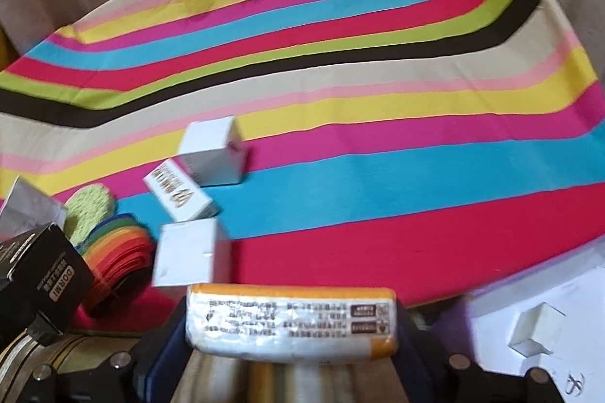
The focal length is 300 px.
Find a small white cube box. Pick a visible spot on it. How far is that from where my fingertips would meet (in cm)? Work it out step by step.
Where the fingertips would meet: pixel (293, 303), depth ~ 12.9 cm
Small white cube box: pixel (212, 153), depth ~ 21.4 cm
Ahead = object depth - fingertip depth = 21.4 - 12.9 = 8.5 cm
Right of the fingertips ~ -5.9 cm
Down from the fingertips ~ -8.7 cm
Total distance = sqrt(ahead**2 + right**2 + down**2) = sqrt(8.5**2 + (-5.9)**2 + (-8.7)**2) = 13.5 cm
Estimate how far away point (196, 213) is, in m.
0.213
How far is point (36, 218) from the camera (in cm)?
18.9
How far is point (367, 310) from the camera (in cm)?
9.1
